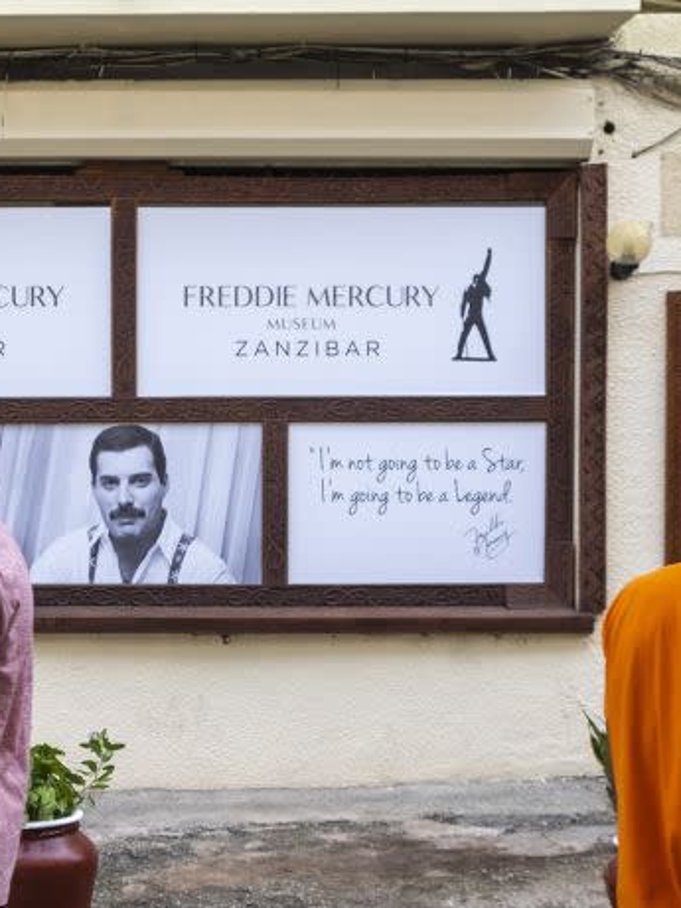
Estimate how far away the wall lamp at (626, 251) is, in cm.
796.9
